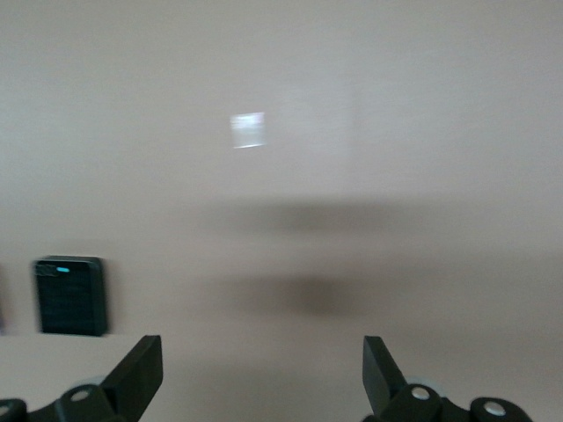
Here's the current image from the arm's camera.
### How far is the spot at column 283, row 13 from me, looking through this camera? Give it in m. Leave out the unit.
0.289

### For this image, determine the depth of the spot at column 455, row 66. Give it in m. Leave out the unit.
0.280

### Which is at a greater distance from the camera, the spot at column 156, row 389 or the spot at column 270, row 83?
spot at column 270, row 83

### Find the distance between the spot at column 547, row 153 and the camera. Give it in m. Leave out the unit.
0.282

